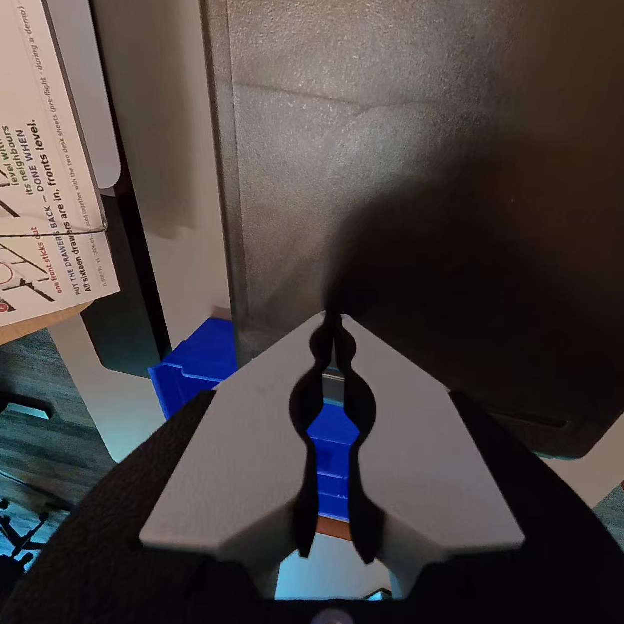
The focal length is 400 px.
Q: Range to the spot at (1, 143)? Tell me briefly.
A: The depth of the spot at (1, 143) is 9.8 in.
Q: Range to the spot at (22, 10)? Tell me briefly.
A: The depth of the spot at (22, 10) is 9.0 in.
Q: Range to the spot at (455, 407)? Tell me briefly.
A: The depth of the spot at (455, 407) is 3.5 in.
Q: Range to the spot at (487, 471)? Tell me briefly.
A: The depth of the spot at (487, 471) is 2.8 in.
